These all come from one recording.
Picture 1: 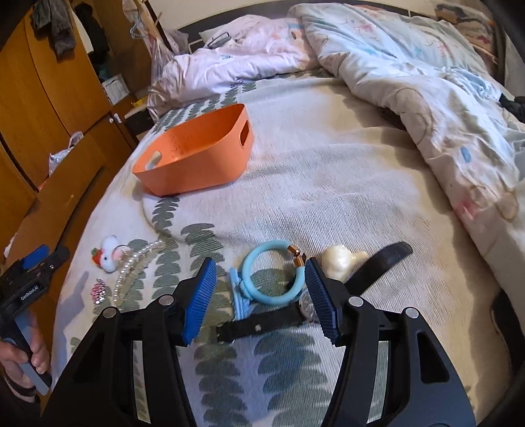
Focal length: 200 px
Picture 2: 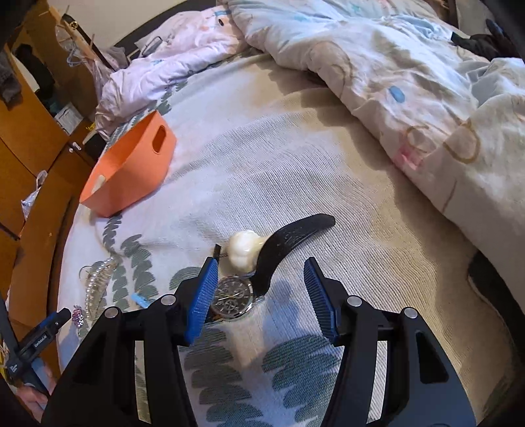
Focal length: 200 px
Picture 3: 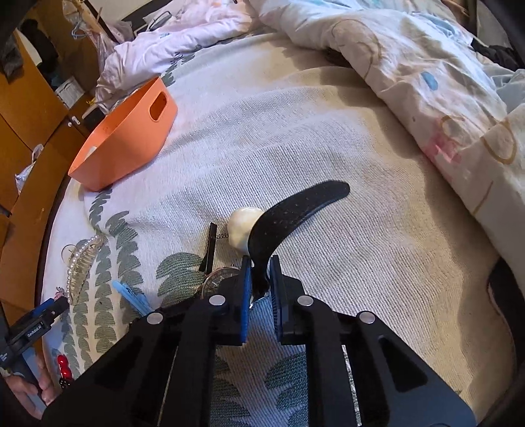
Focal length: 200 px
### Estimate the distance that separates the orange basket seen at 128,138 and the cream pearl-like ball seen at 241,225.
They're about 17.3 centimeters apart.

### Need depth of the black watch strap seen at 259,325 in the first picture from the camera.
Estimated at 14.2 centimeters.

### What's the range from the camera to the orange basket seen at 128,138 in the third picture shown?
Estimated at 18.3 centimeters.

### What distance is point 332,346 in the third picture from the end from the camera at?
Roughly 11.8 centimeters.

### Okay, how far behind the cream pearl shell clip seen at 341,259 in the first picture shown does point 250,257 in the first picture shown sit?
3.8 centimeters behind.

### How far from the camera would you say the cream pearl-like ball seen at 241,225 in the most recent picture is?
I'd estimate 12.4 centimeters.

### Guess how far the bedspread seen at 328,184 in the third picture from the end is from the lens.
Depth: 23.3 centimeters.

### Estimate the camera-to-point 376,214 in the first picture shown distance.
Its depth is about 18.3 centimeters.

